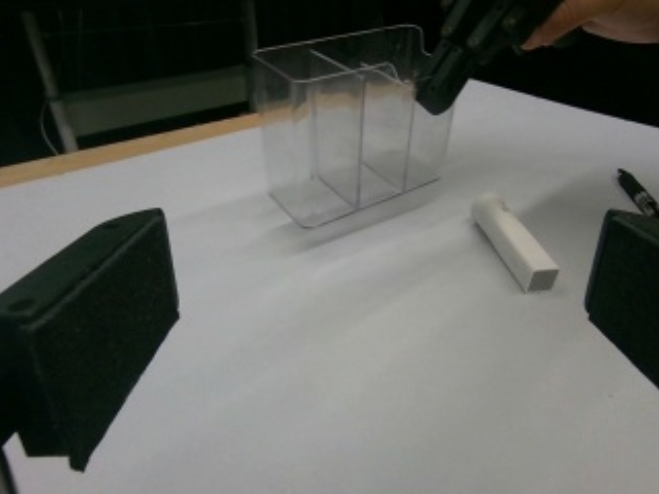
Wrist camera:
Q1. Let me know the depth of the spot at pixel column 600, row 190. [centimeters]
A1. 39.9 centimeters

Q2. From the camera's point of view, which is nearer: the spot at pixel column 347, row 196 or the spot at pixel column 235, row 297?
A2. the spot at pixel column 235, row 297

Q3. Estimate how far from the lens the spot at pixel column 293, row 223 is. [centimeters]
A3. 35.4 centimeters

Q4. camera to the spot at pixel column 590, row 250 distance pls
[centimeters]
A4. 32.2 centimeters

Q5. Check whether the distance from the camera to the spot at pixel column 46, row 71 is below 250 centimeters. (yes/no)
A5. yes

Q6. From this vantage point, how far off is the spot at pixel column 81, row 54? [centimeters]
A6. 191.5 centimeters

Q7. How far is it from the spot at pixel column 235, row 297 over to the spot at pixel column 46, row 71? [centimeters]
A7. 163.0 centimeters

